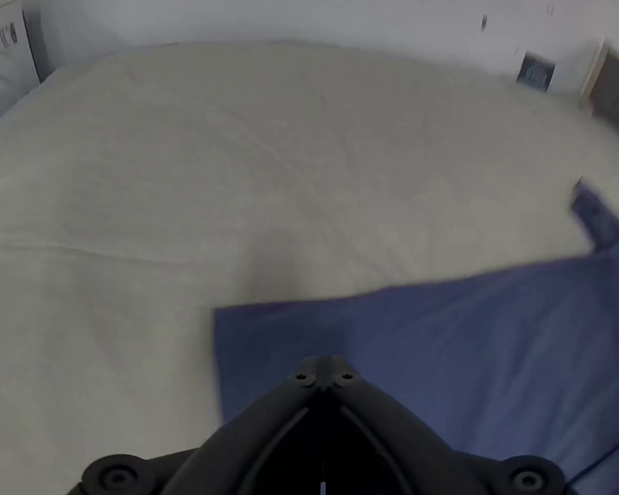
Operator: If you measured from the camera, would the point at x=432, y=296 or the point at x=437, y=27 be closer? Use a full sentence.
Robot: In this photo, of the point at x=432, y=296 and the point at x=437, y=27, the one closer to the camera is the point at x=432, y=296.
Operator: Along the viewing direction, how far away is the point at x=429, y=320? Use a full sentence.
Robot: The image puts the point at x=429, y=320 at a depth of 8.6 inches.
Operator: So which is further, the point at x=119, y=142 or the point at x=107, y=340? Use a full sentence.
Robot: Comparing how far the point at x=119, y=142 and the point at x=107, y=340 are from the camera, the farther is the point at x=119, y=142.
